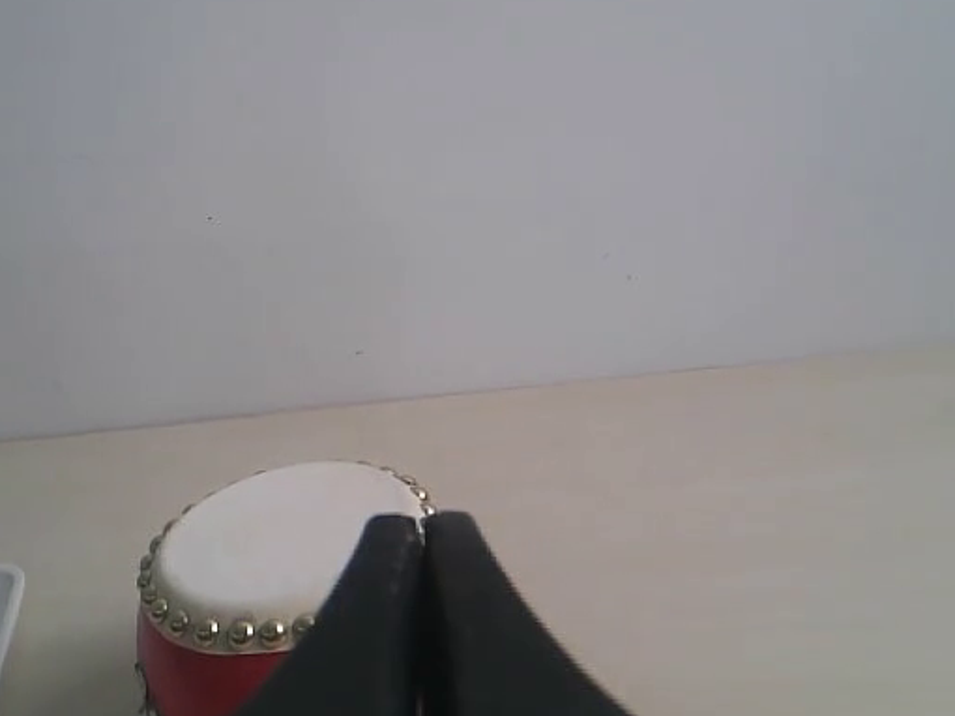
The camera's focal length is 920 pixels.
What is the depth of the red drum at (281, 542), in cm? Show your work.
Physical size ≈ 12.1 cm
Endpoints: (139, 674), (368, 463)
Size in the image = √((368 − 139)² + (674 − 463)²) = 311 px
Depth = focal length × physical size / size in the image = 920 × 12.1 / 311 = 35.8 cm
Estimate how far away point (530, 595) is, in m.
0.47
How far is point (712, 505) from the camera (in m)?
0.53
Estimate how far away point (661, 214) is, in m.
0.65
